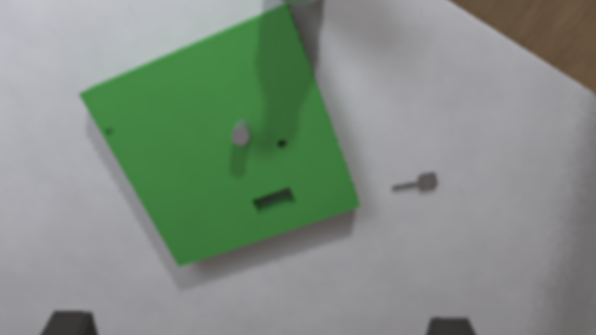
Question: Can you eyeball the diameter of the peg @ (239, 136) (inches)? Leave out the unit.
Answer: 0.6

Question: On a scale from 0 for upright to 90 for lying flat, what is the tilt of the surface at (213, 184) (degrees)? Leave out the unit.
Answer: 90

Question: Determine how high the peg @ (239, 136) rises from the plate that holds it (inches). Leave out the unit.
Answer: 1.0

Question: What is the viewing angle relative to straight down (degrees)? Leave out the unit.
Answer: 22

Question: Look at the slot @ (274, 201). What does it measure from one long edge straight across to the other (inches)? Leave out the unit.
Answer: 0.7

